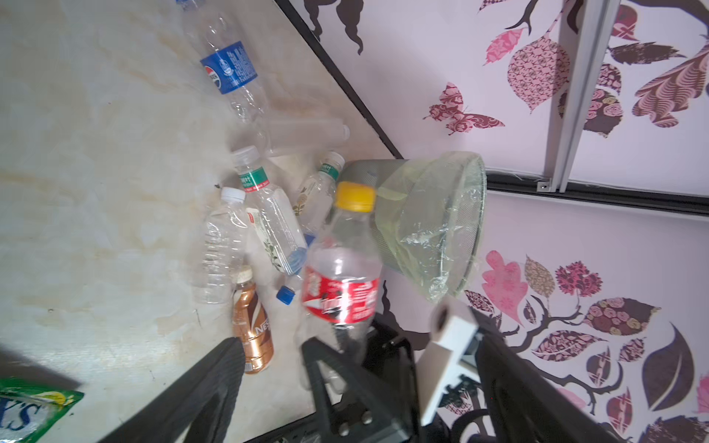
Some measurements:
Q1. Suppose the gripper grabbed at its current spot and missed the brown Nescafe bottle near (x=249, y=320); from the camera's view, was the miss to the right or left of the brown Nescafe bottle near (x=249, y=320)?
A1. Right.

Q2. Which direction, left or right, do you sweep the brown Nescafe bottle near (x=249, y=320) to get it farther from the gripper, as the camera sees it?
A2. Left.

